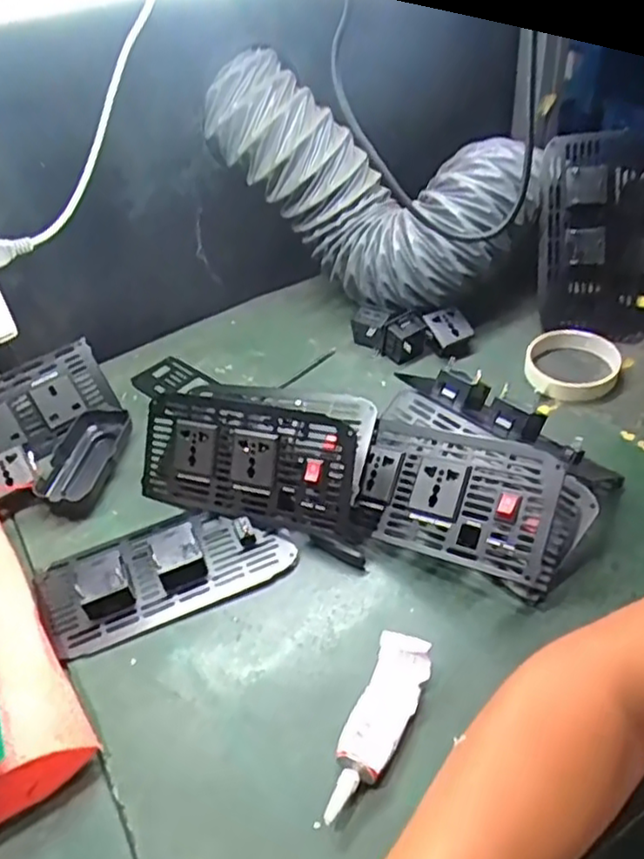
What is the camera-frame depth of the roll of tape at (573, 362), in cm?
64.5
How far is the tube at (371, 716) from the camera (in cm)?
40.8
